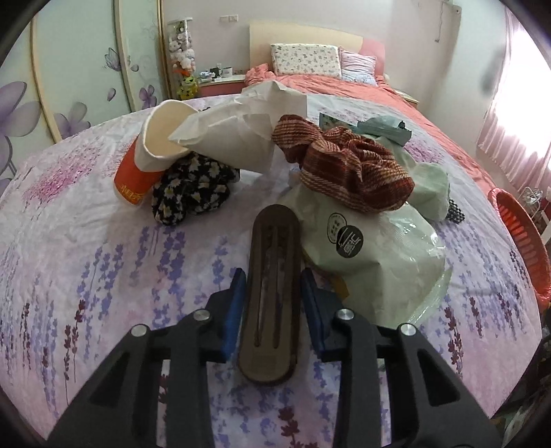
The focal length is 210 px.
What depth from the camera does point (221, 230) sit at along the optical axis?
0.153 m

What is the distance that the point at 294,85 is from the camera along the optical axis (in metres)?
1.324

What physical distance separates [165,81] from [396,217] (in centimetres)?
237.0

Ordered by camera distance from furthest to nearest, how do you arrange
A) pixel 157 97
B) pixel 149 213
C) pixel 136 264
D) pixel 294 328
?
pixel 157 97 → pixel 149 213 → pixel 136 264 → pixel 294 328

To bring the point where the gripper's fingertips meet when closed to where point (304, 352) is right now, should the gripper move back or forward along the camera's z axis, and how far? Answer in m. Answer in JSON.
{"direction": "back", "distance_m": 0.029}

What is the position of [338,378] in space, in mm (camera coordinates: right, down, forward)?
(35, 85, 91)

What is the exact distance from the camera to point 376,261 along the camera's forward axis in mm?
100

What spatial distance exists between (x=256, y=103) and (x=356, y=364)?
16.1 cm

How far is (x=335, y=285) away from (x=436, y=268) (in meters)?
0.068

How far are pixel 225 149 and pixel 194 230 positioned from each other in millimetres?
64

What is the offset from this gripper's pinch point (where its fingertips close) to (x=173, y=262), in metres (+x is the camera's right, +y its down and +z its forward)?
(-0.070, -0.009, 0.002)

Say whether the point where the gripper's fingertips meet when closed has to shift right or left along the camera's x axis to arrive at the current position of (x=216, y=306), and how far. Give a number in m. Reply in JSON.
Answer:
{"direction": "left", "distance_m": 0.025}

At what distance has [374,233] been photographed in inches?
4.36

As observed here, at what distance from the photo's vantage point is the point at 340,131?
0.144m

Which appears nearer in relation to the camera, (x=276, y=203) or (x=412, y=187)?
(x=412, y=187)

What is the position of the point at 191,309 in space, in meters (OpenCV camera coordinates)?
(-0.050, 0.051, 0.113)

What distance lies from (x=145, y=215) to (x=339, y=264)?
0.157 m

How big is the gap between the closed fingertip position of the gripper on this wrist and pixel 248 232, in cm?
4.1

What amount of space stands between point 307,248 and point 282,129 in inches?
3.12

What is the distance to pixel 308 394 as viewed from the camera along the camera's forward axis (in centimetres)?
8.5

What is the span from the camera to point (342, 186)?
108 millimetres

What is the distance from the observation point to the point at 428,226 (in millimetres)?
124

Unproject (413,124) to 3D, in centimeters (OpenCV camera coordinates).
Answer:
(29.5, -21.5, 34.4)

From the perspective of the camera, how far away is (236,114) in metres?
0.127

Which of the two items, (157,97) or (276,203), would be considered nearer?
(276,203)

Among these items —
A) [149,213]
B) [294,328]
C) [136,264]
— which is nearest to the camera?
[294,328]

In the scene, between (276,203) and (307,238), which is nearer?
(307,238)
